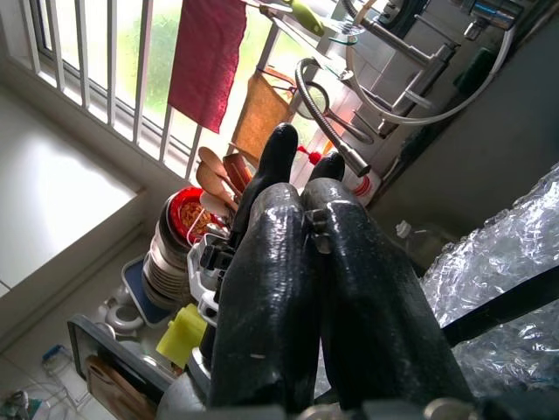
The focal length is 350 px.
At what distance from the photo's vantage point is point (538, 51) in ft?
1.489

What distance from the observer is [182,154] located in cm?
116.5

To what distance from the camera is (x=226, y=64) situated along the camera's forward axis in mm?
798

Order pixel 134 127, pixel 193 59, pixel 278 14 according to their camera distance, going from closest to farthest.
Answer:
pixel 278 14
pixel 193 59
pixel 134 127

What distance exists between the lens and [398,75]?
0.601 meters

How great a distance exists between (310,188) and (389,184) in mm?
623

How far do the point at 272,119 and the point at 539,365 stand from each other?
29.02 inches

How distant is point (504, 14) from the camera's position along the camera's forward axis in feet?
1.073

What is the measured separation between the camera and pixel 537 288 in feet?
0.420

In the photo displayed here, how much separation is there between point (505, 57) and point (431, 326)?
1.776 ft

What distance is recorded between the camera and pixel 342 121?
0.715 metres

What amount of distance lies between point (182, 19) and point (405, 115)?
1.791 feet

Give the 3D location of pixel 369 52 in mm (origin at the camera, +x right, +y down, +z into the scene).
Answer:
(151, -261, 595)

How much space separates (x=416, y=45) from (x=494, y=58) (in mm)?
121

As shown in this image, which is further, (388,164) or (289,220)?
(388,164)

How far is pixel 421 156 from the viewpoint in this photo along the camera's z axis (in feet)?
1.987

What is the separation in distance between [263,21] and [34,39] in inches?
36.36

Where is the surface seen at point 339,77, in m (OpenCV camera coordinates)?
(0.102, -0.224, 0.611)

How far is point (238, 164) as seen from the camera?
91.0 cm

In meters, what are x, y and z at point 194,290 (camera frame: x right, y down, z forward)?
(-0.060, 0.059, 0.240)

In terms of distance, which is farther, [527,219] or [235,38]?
[235,38]

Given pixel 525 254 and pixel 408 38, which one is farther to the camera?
pixel 408 38

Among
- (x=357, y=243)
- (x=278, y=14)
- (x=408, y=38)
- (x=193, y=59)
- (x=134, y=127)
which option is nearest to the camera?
(x=357, y=243)
